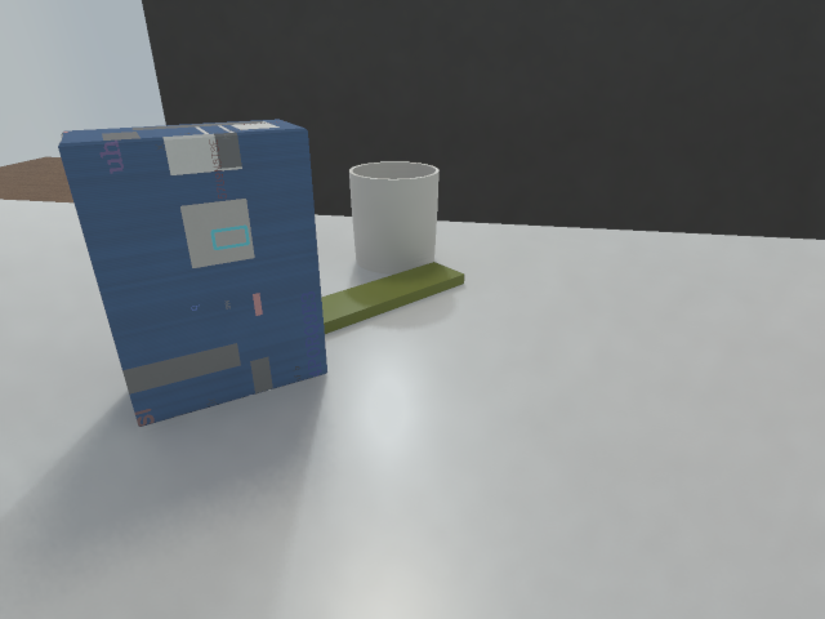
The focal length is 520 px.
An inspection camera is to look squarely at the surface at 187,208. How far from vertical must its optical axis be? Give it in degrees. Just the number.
90
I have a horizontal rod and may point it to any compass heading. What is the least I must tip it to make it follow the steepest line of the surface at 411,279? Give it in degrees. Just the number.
0
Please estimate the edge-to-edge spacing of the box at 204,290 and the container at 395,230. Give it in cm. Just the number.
8.7
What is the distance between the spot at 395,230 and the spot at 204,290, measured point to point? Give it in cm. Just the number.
14.2
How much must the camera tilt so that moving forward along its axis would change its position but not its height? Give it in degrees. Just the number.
26
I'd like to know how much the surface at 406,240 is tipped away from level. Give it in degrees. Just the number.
88
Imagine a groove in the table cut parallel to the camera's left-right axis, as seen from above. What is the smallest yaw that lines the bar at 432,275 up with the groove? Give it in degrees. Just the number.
40
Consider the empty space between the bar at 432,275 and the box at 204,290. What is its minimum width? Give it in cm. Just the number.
0.5
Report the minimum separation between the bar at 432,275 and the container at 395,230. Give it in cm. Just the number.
0.6
